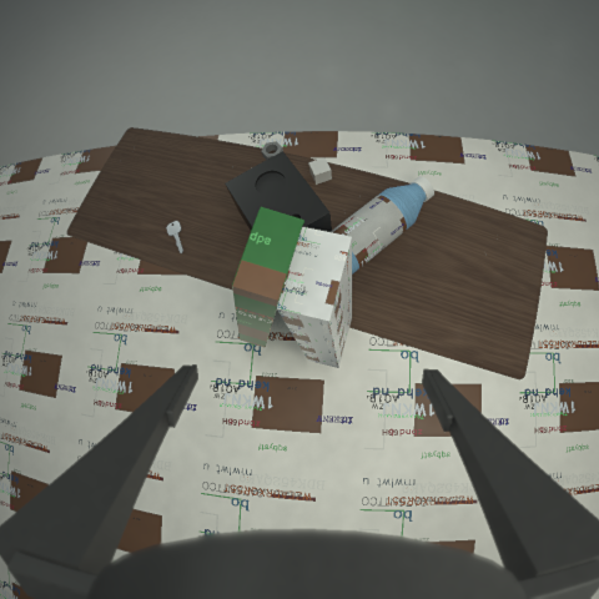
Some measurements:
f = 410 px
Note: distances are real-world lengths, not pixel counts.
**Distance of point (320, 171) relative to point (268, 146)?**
9.3 cm

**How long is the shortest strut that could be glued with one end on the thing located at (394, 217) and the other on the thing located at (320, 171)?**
7.3 cm

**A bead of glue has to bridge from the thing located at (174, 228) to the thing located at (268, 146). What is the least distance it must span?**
14.8 cm

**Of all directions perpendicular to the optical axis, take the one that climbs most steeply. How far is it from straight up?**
70°

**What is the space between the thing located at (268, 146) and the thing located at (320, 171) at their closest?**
4.9 cm

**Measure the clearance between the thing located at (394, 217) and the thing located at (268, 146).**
14.8 cm

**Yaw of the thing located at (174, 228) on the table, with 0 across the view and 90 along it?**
67°

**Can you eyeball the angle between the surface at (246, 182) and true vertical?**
90°

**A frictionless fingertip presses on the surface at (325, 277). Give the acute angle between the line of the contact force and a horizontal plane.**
90°

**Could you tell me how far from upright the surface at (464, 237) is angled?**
90°

